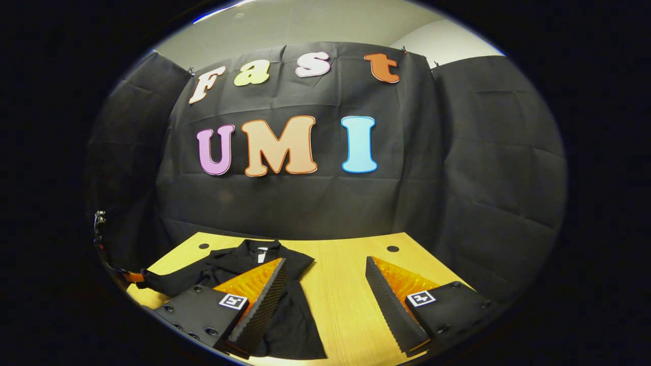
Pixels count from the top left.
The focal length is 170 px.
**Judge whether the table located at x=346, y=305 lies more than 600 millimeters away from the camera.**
nope

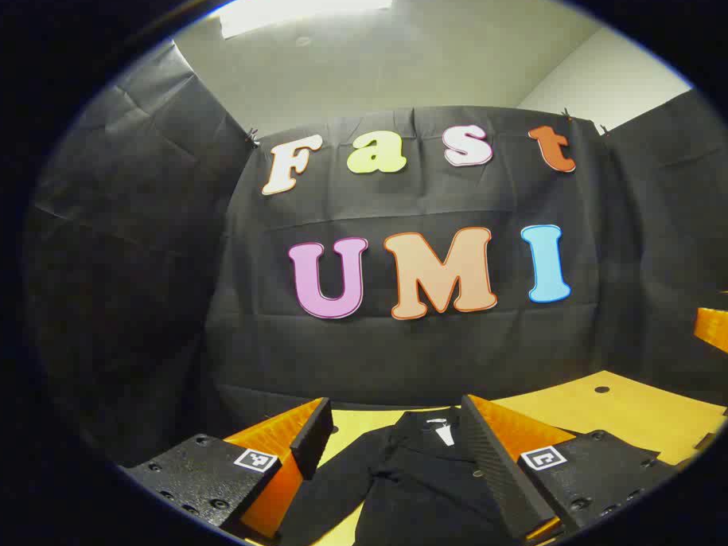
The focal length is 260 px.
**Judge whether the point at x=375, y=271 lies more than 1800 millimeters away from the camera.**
nope

